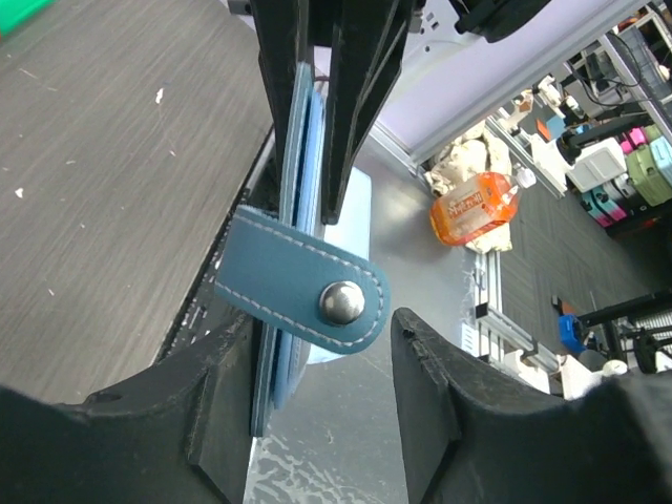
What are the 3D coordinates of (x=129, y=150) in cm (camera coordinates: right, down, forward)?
(-24.7, -12.1, 53.9)

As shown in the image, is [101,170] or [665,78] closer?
[101,170]

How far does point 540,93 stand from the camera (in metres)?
1.292

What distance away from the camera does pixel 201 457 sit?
7.5 centimetres

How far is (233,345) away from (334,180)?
7.5 cm

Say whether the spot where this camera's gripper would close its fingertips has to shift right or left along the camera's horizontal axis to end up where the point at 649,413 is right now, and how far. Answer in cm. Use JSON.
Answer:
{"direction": "right", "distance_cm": 2.6}

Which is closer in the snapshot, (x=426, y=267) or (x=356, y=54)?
(x=356, y=54)

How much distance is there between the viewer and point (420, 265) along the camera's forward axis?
82.8 cm

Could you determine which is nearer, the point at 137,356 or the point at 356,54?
the point at 356,54

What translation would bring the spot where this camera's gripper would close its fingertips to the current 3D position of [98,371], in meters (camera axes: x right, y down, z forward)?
(-0.219, 0.093, 0.270)

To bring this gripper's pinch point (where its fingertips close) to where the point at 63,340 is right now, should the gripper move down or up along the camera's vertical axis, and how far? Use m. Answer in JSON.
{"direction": "down", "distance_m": 0.063}

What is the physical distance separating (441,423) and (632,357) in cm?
430.2

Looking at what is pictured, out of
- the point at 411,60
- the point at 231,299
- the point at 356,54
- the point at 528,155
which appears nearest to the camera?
the point at 231,299

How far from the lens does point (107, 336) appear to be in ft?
1.434

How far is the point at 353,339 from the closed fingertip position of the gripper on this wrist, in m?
0.051

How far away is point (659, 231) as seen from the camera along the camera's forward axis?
5.050m

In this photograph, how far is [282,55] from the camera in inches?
5.47

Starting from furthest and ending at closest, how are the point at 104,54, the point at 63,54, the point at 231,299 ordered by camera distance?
the point at 104,54 > the point at 63,54 > the point at 231,299

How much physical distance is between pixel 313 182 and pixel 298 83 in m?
0.028

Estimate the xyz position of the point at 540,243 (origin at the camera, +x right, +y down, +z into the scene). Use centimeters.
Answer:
(165.5, -7.2, 367.8)

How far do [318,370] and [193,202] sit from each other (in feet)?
0.870

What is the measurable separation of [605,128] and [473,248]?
70.6 cm

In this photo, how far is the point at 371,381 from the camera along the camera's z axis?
2.077 ft

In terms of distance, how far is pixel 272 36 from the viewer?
0.449 feet

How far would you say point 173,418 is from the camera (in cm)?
6.3

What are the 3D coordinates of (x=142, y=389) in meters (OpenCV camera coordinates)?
(-0.033, 0.023, 0.076)

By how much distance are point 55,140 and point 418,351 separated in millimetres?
521
